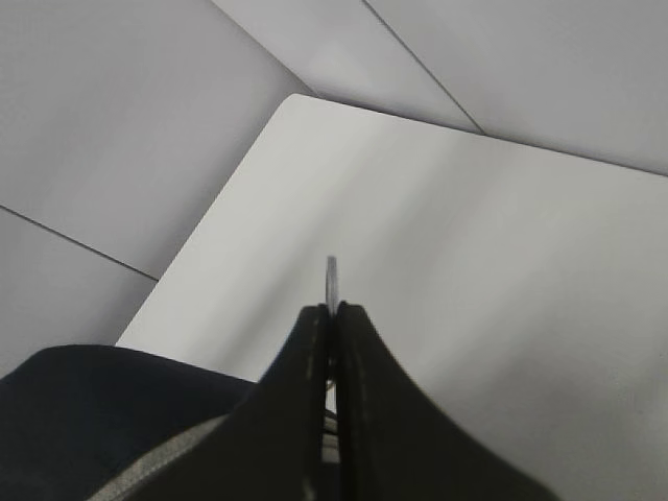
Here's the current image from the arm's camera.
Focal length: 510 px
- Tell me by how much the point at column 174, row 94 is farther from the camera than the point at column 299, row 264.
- Approximately 19.6 cm.
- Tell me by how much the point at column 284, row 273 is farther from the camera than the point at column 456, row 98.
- Approximately 14.0 cm.
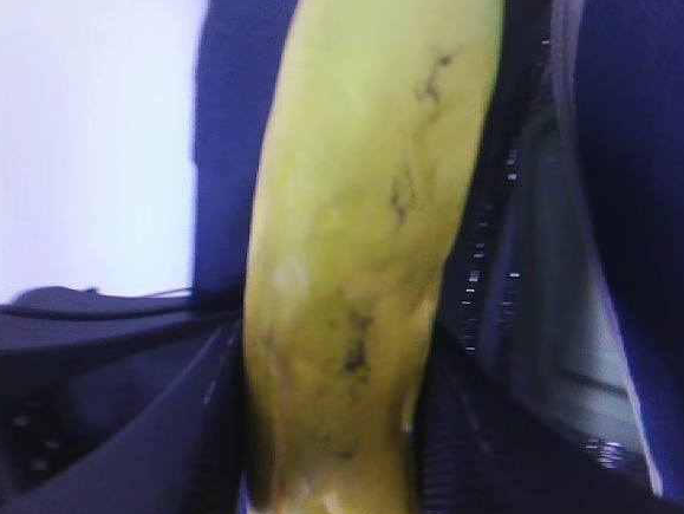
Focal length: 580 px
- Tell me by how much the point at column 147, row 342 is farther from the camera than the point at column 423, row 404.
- Approximately 3.9 cm.
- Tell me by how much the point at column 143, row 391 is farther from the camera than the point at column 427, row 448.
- Approximately 4.1 cm.
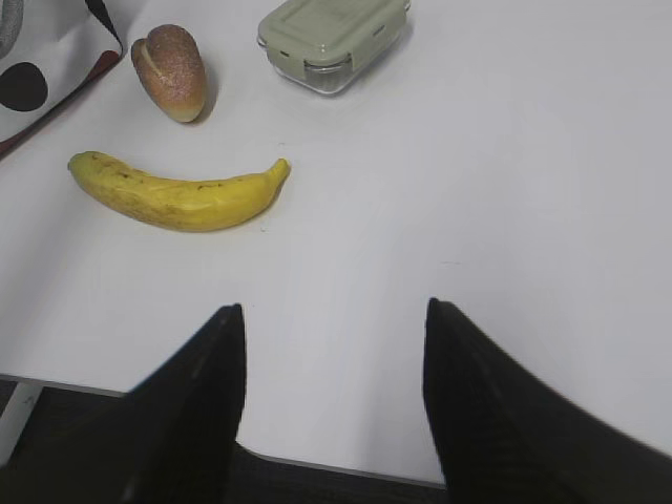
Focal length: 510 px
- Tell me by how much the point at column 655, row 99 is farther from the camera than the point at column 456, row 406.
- Approximately 37.6 cm.
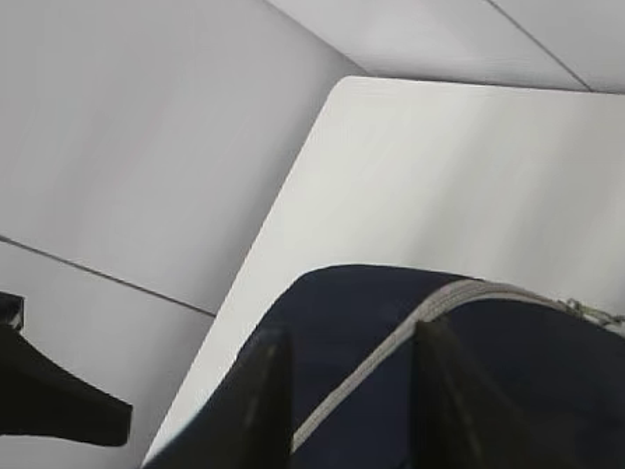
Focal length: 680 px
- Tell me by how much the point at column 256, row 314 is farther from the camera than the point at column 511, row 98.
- Approximately 22.7 cm.
